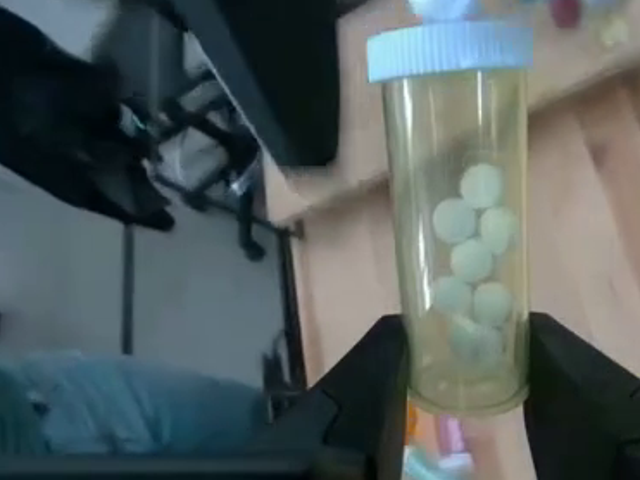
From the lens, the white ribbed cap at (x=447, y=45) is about 81 millimetres away.
